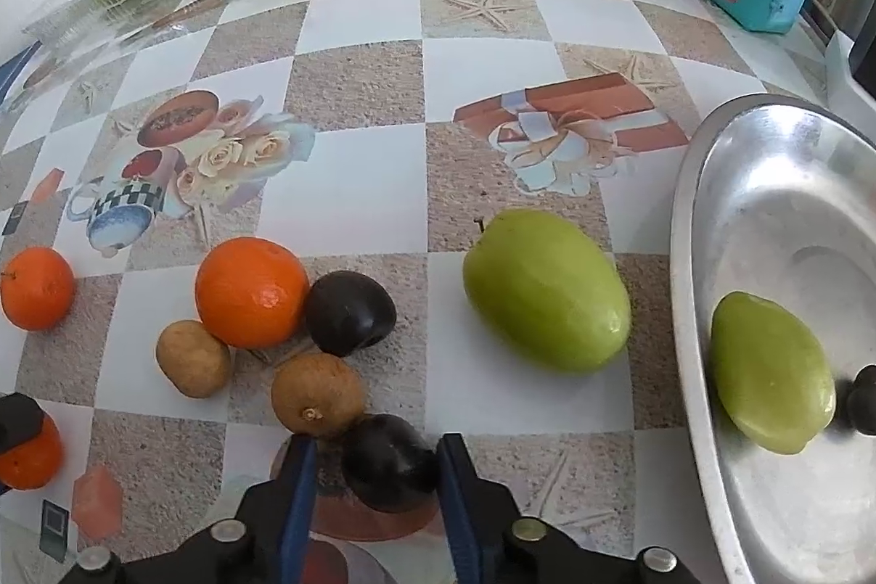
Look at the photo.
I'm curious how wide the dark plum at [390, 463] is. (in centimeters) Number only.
2.4
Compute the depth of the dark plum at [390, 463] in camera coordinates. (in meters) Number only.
0.108
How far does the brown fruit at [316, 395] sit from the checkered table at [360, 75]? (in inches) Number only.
5.9
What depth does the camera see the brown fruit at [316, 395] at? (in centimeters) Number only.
12.1
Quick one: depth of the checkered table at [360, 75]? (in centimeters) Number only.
18.2
